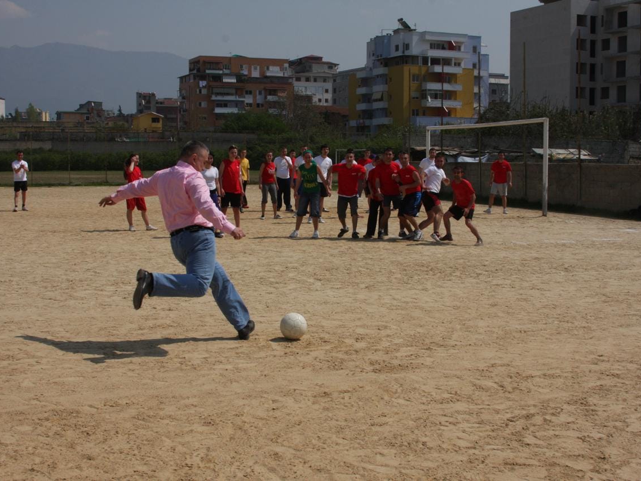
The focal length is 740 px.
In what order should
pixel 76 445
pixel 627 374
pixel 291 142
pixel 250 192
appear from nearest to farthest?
pixel 76 445, pixel 627 374, pixel 250 192, pixel 291 142

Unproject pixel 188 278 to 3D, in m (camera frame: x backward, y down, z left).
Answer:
(-6.45, 0.33, 1.15)

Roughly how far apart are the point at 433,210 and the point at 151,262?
6.01 metres

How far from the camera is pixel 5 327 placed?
299 inches

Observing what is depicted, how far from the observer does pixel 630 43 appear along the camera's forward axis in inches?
2685

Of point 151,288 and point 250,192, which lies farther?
point 250,192

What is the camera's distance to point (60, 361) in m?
6.35

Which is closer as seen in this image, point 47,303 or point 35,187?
point 47,303

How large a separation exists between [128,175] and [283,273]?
6853 mm

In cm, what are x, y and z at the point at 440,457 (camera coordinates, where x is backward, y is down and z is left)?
(-434, 126, -70)

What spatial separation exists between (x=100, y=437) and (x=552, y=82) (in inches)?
2827

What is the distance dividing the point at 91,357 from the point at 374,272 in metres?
5.64

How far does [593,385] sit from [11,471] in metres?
4.09

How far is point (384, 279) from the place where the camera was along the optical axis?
10.7 metres

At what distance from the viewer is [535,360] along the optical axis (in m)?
6.40

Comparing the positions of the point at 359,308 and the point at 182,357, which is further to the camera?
the point at 359,308

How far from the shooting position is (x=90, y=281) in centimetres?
1042

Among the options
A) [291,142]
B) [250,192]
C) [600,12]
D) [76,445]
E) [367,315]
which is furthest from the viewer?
[600,12]

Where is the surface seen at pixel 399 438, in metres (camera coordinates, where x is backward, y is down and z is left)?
(-4.61, 1.23, -0.49)

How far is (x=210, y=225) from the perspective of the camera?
22.0 ft

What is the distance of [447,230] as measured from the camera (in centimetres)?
1524

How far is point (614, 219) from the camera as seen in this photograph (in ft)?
69.1

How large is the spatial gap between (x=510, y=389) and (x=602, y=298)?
13.4ft
